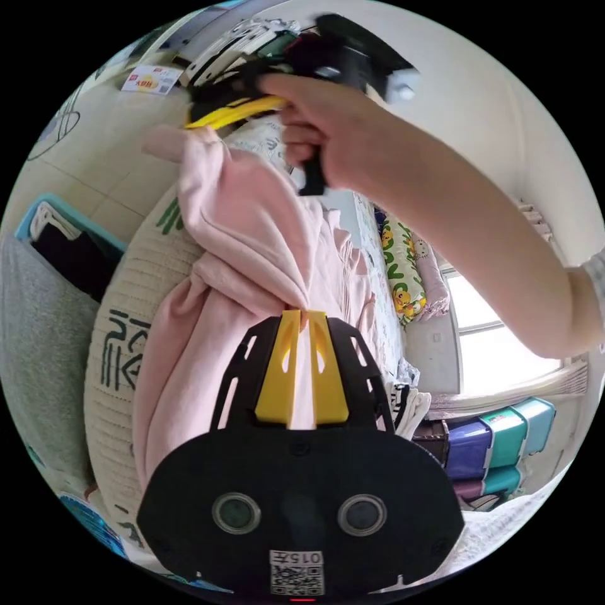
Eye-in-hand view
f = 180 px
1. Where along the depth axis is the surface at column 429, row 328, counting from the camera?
Roughly 175.3 centimetres from the viewpoint.
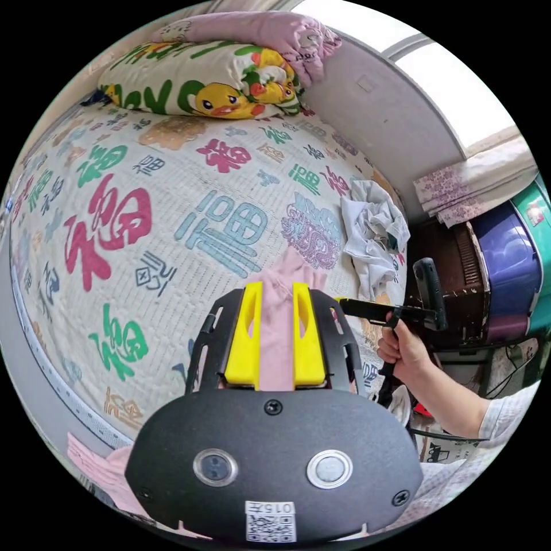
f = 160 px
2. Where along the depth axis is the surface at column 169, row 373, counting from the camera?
Roughly 21.4 centimetres from the viewpoint.
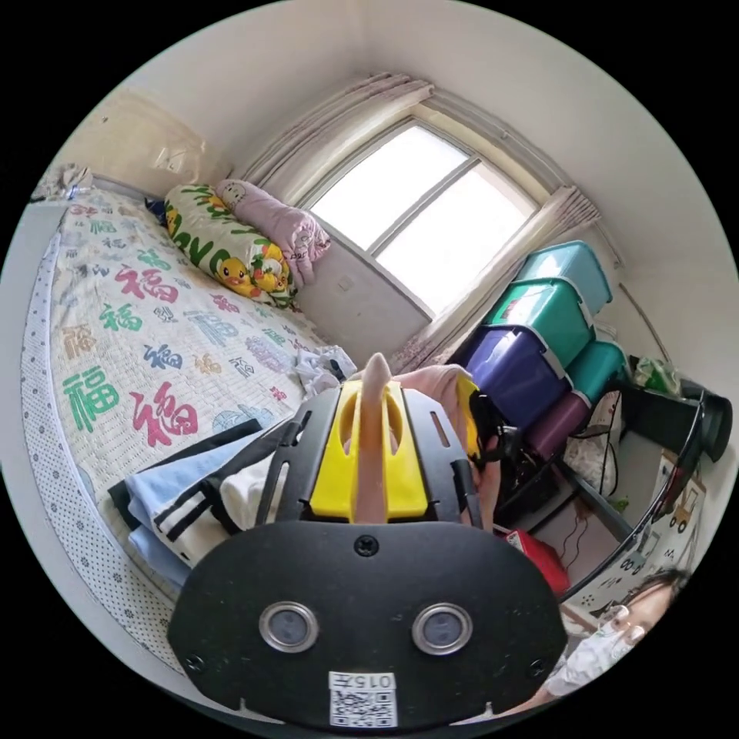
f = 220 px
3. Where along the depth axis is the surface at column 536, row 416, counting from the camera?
Roughly 89.5 centimetres from the viewpoint.
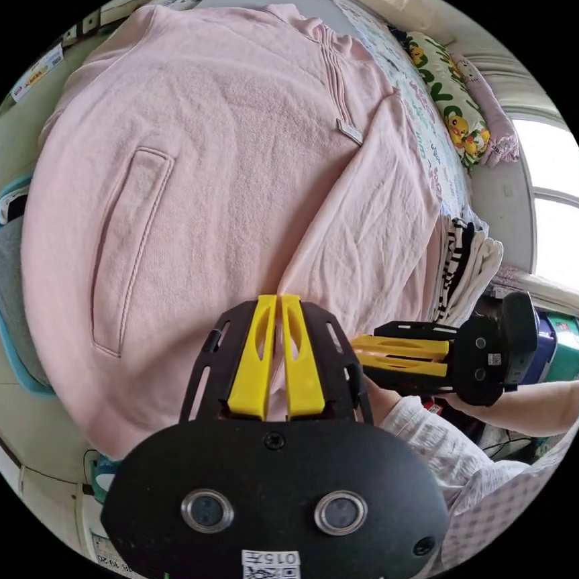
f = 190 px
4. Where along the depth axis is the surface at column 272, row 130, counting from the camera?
Roughly 16.1 centimetres from the viewpoint.
